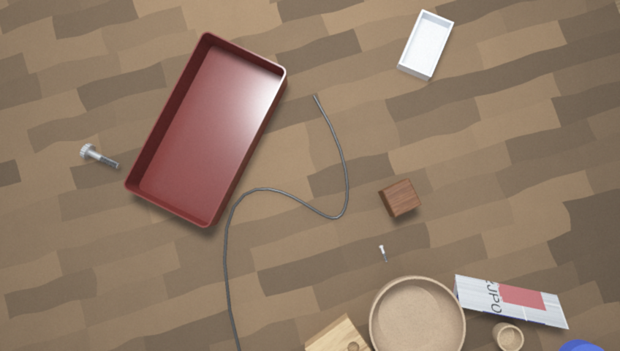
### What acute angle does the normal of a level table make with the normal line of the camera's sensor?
~4 degrees

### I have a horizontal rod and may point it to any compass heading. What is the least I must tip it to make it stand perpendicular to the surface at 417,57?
~90 degrees

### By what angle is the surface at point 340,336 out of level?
~0 degrees

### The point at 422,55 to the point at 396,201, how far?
~230 millimeters

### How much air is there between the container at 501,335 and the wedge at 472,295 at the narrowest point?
~13 millimeters

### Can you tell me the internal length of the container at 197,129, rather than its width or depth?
~244 millimeters

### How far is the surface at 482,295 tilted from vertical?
~47 degrees

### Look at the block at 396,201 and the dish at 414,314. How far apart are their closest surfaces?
~81 millimeters

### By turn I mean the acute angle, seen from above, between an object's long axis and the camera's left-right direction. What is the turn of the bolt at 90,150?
~26 degrees

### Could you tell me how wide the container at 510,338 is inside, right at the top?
~32 millimeters

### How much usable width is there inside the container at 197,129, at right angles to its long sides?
~128 millimeters

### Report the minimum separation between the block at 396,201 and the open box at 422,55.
~155 millimeters

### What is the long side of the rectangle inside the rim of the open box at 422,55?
~85 millimeters

